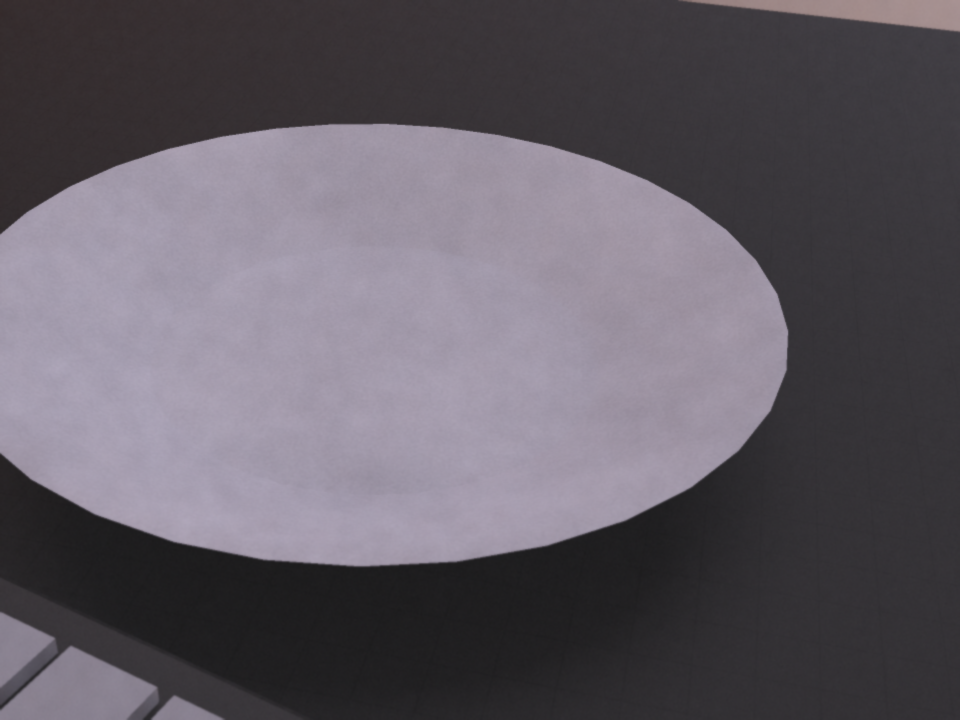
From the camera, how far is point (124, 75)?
41.5cm

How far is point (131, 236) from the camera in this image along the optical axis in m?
0.30

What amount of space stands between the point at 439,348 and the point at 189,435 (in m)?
0.06

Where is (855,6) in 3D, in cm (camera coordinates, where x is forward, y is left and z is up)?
(279.3, -84.0, 79.1)

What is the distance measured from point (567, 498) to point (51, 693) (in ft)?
0.30

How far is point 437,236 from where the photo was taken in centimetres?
31.8

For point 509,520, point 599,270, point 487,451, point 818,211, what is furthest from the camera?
point 818,211

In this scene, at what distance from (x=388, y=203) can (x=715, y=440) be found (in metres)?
0.13

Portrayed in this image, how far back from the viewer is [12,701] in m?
0.17

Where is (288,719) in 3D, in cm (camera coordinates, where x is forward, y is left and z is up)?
(17.8, 2.7, -5.1)

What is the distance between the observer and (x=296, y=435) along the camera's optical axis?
0.819ft

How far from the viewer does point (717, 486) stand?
0.817 feet

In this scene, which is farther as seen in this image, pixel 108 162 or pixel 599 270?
pixel 108 162

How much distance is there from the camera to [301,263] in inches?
12.11

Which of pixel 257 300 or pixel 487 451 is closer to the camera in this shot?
pixel 487 451

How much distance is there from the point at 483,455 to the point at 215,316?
0.08m

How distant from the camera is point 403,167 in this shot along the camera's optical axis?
330 millimetres

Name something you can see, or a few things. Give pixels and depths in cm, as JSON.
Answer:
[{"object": "plate", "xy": [377, 344], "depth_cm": 27.9}]
